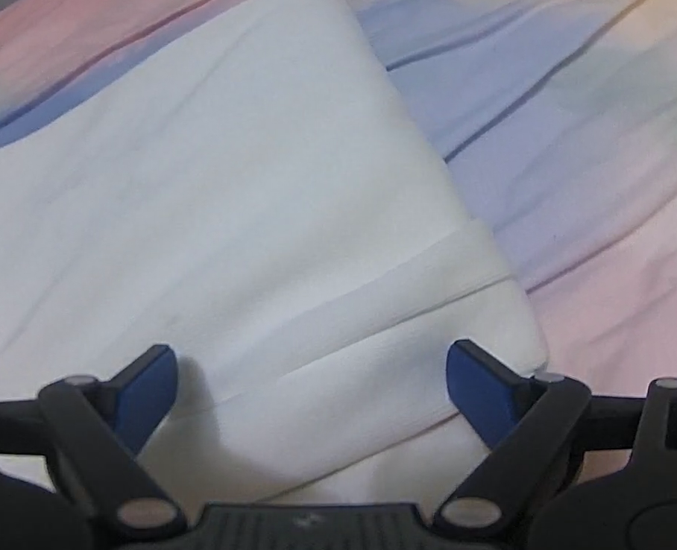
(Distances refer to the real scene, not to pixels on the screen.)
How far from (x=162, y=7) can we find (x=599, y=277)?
430 millimetres

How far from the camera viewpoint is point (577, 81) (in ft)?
0.802

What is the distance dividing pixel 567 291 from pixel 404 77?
0.492 feet

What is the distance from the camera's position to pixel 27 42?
0.487 metres

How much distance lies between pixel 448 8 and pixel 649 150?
16.3 centimetres

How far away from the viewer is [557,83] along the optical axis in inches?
9.73

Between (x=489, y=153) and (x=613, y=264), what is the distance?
7.6cm

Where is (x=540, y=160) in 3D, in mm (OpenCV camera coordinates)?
(87, -48, 223)

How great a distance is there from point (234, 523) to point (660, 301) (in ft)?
0.559

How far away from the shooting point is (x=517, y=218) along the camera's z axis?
209 millimetres

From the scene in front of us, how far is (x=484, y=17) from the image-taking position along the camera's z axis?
292mm

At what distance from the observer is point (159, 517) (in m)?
0.057

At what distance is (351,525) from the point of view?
59 mm

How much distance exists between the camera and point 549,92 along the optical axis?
244mm

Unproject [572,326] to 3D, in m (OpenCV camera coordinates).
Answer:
(0.080, 0.018, 0.178)

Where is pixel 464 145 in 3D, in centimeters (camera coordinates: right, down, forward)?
(5.6, -5.7, 23.8)

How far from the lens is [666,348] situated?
0.161m

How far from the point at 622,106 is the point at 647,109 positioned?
0.49 inches
